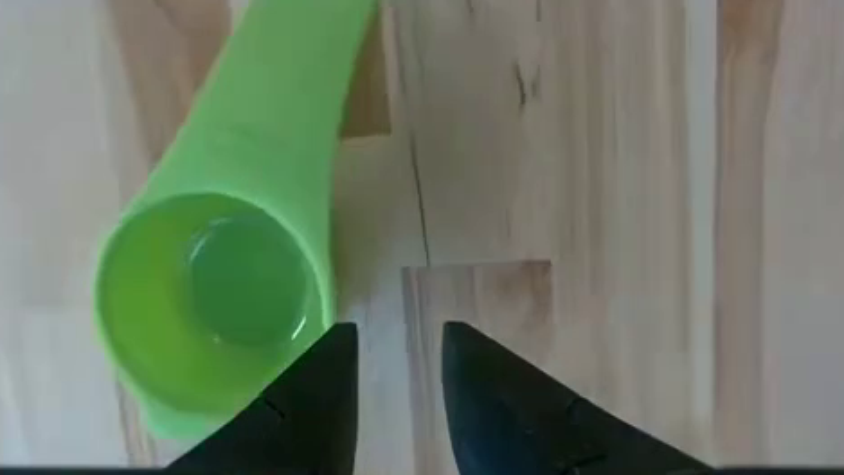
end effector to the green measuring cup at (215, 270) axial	7.1 cm.
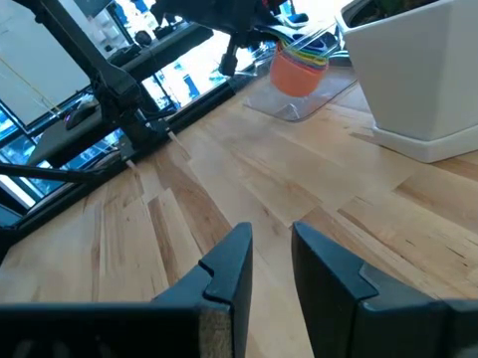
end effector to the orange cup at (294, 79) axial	40.0 cm.
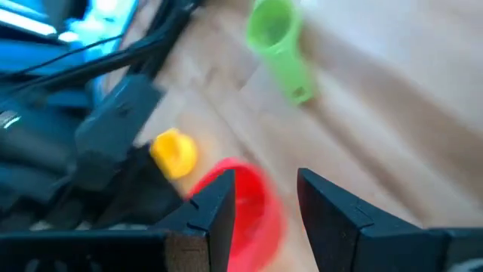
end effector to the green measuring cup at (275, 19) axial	24.8 cm.
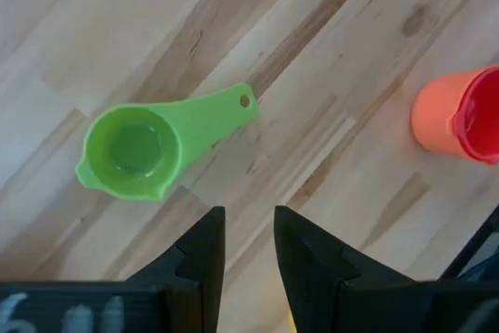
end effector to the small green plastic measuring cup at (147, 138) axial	13.2 cm.
